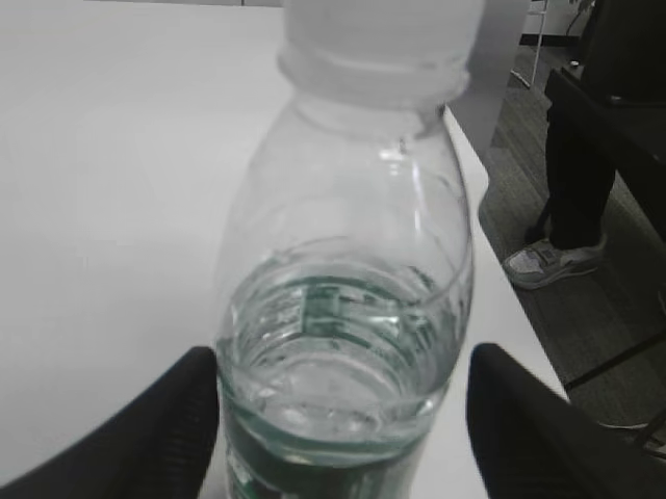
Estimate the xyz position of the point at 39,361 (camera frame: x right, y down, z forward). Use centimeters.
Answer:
(-13.1, 5.8, 23.1)

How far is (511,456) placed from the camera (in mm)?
96

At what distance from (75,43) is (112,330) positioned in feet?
1.34

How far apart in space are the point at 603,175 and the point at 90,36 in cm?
105.0

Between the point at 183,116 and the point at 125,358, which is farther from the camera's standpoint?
the point at 183,116

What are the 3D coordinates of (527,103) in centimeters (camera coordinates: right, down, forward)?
(78.5, -52.3, 208.5)

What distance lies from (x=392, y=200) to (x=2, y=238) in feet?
0.78

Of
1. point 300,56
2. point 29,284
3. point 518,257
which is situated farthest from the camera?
point 518,257

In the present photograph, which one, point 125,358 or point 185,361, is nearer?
point 185,361

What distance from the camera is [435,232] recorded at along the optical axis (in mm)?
321

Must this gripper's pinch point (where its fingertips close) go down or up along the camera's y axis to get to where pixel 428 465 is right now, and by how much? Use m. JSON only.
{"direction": "down", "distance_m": 0.057}

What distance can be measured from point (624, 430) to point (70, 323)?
1.06m

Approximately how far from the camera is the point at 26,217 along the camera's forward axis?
0.31 metres

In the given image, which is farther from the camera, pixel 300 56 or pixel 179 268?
pixel 300 56

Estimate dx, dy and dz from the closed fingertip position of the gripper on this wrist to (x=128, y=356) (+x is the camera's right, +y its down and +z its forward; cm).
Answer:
(-9.6, 2.1, 11.6)

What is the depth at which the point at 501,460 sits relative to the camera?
0.10m

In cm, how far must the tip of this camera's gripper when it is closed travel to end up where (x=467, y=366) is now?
13.8

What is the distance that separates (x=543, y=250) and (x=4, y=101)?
1.16 metres

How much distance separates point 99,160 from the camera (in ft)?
1.19

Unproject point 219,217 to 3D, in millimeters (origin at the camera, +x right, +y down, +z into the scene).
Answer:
(-71, -9, 320)

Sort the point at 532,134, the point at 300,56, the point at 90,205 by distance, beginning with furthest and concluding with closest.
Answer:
the point at 532,134, the point at 300,56, the point at 90,205

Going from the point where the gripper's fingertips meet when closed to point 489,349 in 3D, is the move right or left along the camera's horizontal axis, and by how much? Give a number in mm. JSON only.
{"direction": "right", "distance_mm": 32}

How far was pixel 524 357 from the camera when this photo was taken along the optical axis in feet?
0.81

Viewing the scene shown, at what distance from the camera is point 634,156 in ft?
1.17

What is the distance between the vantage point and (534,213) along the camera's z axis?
1476 millimetres

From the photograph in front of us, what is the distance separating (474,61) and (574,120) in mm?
361

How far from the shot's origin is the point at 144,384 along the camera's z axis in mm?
224
